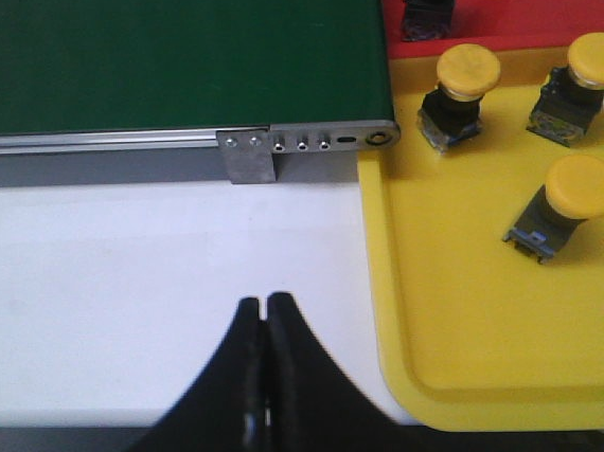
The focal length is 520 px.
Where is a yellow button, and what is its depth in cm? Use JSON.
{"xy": [574, 182], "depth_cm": 27.5}
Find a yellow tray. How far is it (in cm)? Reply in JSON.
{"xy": [492, 333], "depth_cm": 31.8}
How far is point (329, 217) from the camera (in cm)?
36.8
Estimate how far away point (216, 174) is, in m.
0.39
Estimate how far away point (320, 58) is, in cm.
34.2
